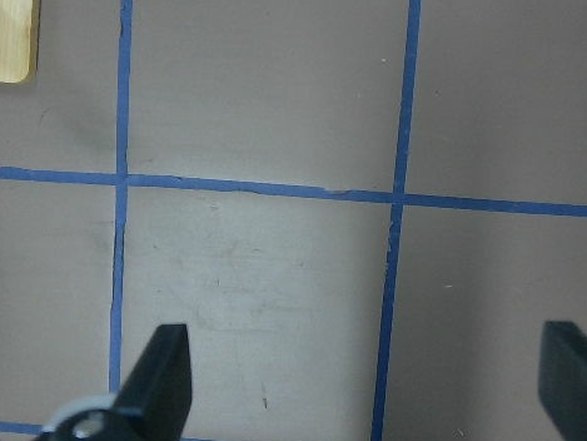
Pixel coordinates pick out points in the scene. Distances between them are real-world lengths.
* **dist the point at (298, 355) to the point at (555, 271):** 234 mm
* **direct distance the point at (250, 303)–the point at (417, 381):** 162 mm
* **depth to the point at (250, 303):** 517 mm
